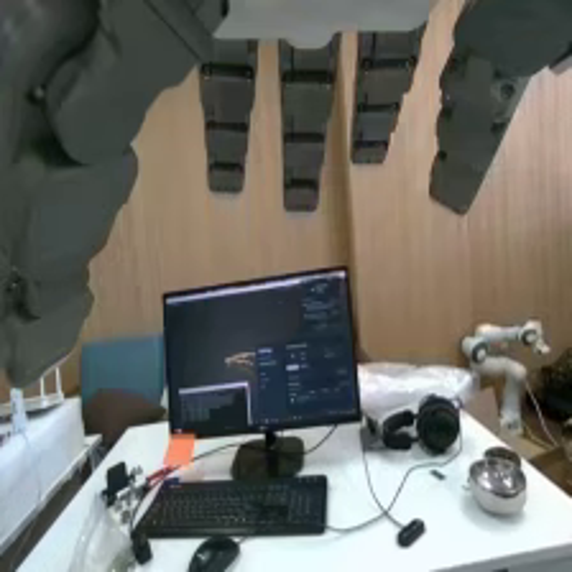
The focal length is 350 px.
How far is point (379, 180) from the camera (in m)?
2.588
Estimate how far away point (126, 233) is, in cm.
266.1
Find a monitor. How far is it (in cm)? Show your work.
Position in the image: (266, 356)
Endpoints: (166, 382), (355, 366)
Size in the image = sqrt((355 - 166)**2 + (382 - 366)**2) = 190 px
Actual size ~ 53.6 cm
Distance from the camera = focal length * actual size / size in the image = 350 * 53.6 / 190 = 98.7 cm
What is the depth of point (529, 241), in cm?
281.4
